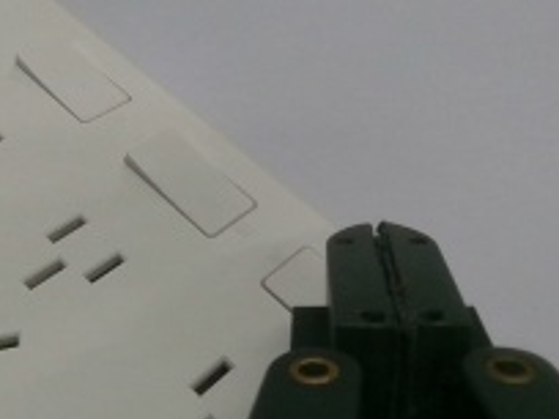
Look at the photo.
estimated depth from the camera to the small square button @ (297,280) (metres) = 0.120
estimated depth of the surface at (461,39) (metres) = 0.219
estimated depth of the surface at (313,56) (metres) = 0.206
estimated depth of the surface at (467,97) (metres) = 0.198
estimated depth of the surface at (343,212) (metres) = 0.163
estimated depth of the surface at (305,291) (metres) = 0.118
